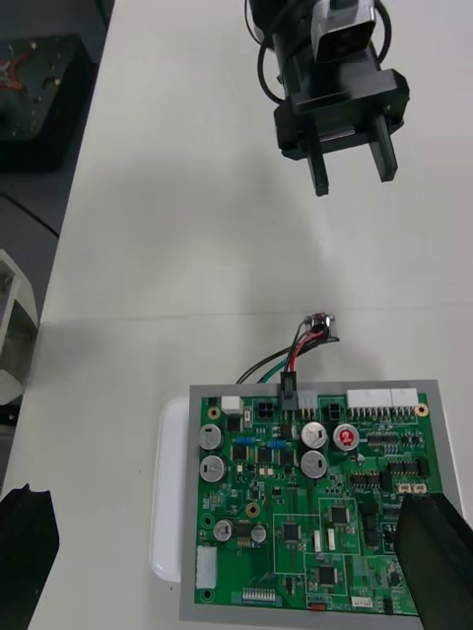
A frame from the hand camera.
Distance (the plug at (289, 388), point (15, 51)) (millimetres) = 2287
measured depth of point (210, 365) (millimetres) = 479
point (280, 214) behind the plug at (289, 388) (depth) (millimetres) = 269
